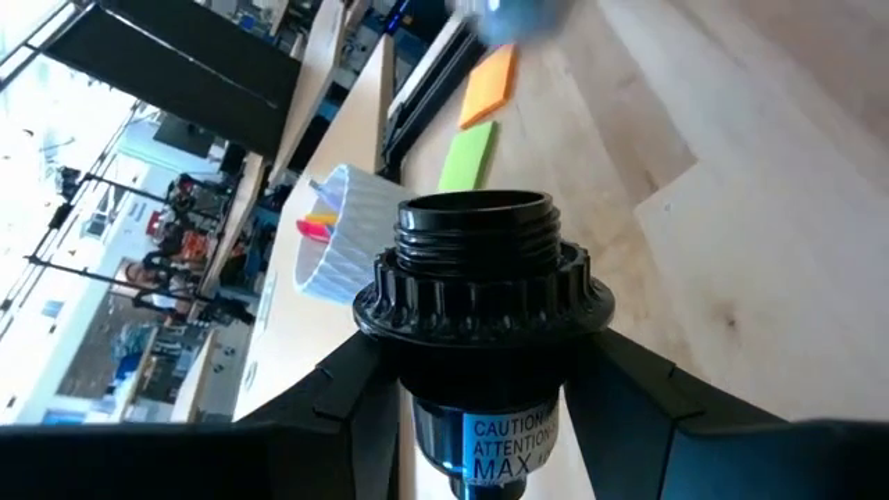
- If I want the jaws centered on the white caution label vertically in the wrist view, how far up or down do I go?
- In the end effector's frame, the white caution label's up/down displacement from the approach line is 0.3 in down.
